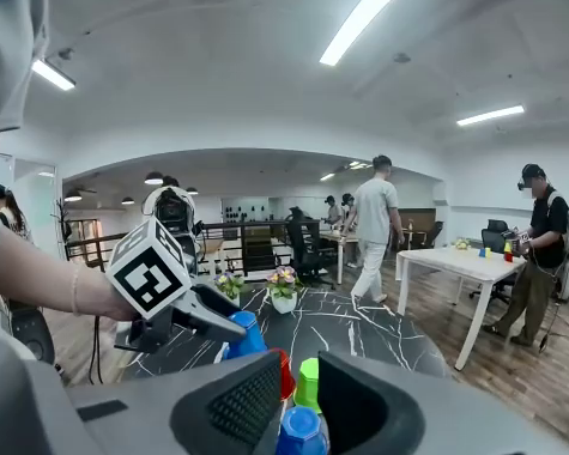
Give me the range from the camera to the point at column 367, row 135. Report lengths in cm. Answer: approximately 311.9 centimeters
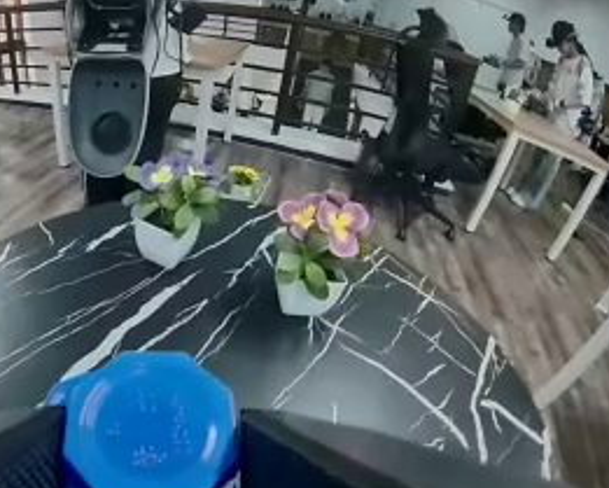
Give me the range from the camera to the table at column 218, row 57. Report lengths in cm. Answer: approximately 171.8 centimeters
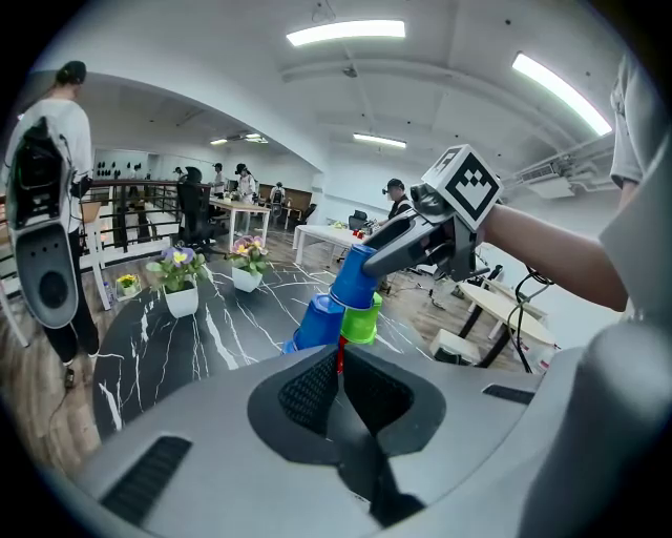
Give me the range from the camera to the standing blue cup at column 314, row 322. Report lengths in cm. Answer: approximately 19.7 centimeters
